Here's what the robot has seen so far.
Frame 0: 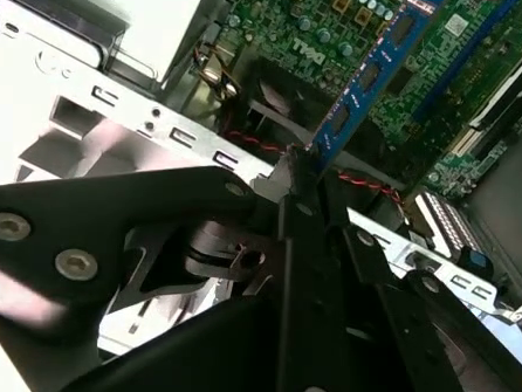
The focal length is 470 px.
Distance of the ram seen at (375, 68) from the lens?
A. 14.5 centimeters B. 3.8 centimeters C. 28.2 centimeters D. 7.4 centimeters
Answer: A. 14.5 centimeters
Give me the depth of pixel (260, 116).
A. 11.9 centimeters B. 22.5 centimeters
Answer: B. 22.5 centimeters
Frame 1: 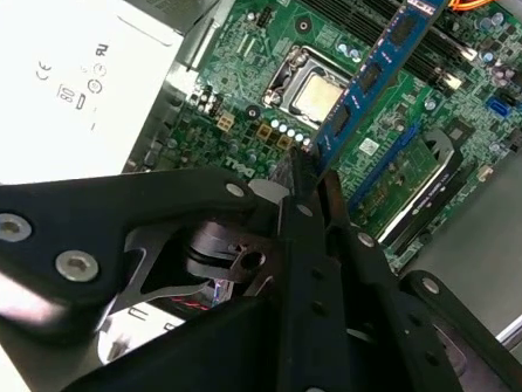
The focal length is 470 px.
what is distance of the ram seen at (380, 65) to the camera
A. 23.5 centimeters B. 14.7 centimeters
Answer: B. 14.7 centimeters
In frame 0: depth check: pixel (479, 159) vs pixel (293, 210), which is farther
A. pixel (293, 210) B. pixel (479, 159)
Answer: B. pixel (479, 159)
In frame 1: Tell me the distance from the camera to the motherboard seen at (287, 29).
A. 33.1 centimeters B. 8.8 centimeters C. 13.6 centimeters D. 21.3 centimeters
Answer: A. 33.1 centimeters
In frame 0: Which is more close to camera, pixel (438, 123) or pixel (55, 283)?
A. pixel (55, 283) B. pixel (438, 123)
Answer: A. pixel (55, 283)
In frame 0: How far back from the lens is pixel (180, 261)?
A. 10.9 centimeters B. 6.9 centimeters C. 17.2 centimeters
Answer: A. 10.9 centimeters
